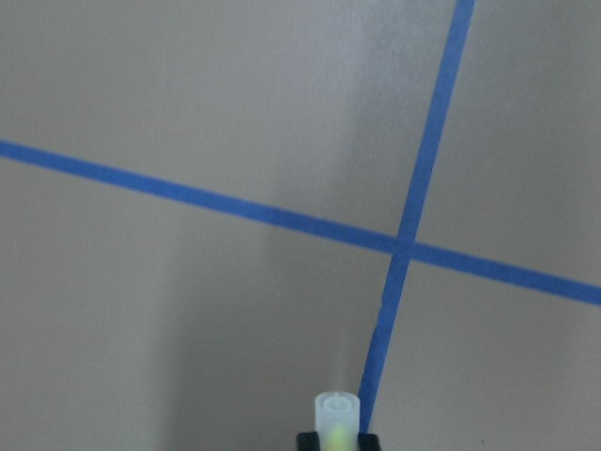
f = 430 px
distance between pixel (466, 382) and the yellow pen at (337, 417)	11.4 cm.
Euclidean pixel (251, 228)–pixel (329, 164)	5.8 cm.
depth to pixel (474, 340)	23.9 cm.
less depth (the yellow pen at (337, 417) vs pixel (469, 311))	The yellow pen at (337, 417).
depth at pixel (466, 382)	23.9 cm.
pixel (587, 400) z distance from camera	23.2 cm.
